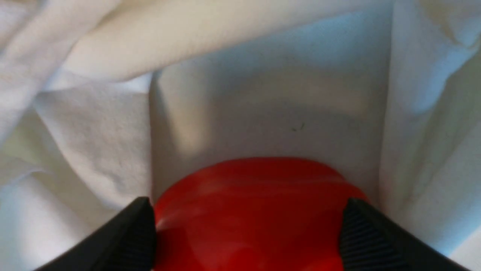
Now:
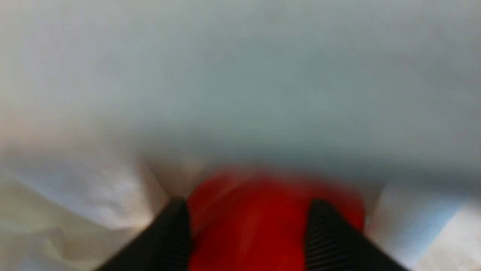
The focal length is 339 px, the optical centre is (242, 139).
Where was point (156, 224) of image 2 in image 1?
on the gripper
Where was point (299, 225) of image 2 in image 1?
moved
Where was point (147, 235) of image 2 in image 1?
on the gripper
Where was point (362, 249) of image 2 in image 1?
on the gripper
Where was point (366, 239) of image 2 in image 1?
on the gripper
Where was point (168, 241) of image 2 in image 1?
on the gripper
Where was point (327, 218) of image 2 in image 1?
on the gripper
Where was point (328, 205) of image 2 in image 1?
on the gripper
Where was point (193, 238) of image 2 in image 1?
on the gripper
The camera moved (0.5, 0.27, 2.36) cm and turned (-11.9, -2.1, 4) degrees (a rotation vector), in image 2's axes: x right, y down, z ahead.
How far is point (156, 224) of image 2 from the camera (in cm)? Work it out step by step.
Match in image 1: it moves with the camera, so can't triangulate
Depth ≈ 9.5 cm
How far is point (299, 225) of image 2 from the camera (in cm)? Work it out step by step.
Match in image 1: it moved, so can't triangulate
Depth ≈ 11.7 cm
